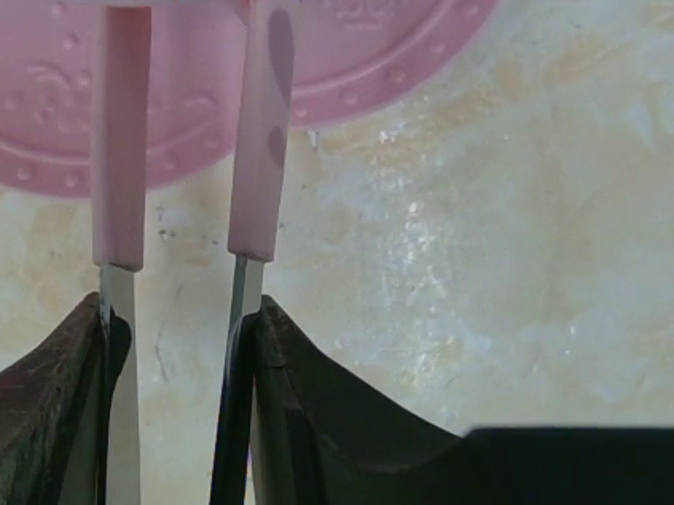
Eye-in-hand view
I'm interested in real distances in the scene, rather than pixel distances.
distance from point (107, 445) to point (625, 102) is roughly 17.1 centimetres
Relative to the camera, point (107, 445) sits at a depth of 12.3 centimetres.
The depth of point (188, 403) is 21.2 centimetres.
The estimated distance from point (3, 273) to point (188, 403) is 7.0 centimetres.
